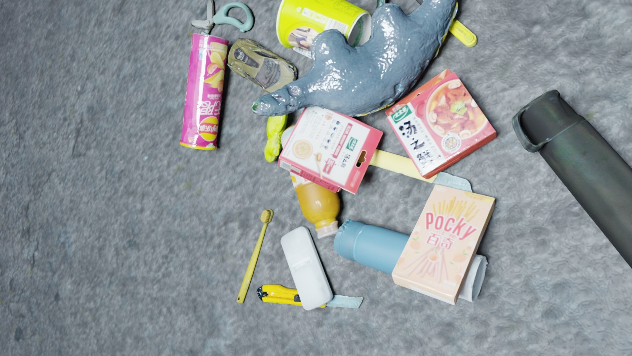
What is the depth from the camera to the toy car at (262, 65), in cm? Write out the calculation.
Edge pixels: (232, 45), (291, 81)
Physical size across the view ~ 12.8 cm
Apparent size = sqrt((291 - 232)**2 + (81 - 45)**2) = 69 px
Focal length ~ 450 px
Depth = focal length * physical size / apparent size = 450 * 12.8 / 69 = 83.5 cm
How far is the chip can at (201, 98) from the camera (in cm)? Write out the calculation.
Edge pixels: (210, 35), (197, 148)
Physical size across the view ~ 22.0 cm
Apparent size = sqrt((210 - 197)**2 + (148 - 35)**2) = 114 px
Depth = focal length * physical size / apparent size = 450 * 22.0 / 114 = 86.8 cm
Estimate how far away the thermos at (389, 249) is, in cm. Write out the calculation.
Edge pixels: (336, 231), (483, 282)
Physical size across the view ~ 22.5 cm
Apparent size = sqrt((483 - 336)**2 + (282 - 231)**2) = 156 px
Depth = focal length * physical size / apparent size = 450 * 22.5 / 156 = 64.9 cm
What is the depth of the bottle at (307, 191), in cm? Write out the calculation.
Edge pixels: (280, 138), (337, 229)
Physical size across the view ~ 17.5 cm
Apparent size = sqrt((337 - 280)**2 + (229 - 138)**2) = 107 px
Depth = focal length * physical size / apparent size = 450 * 17.5 / 107 = 73.6 cm
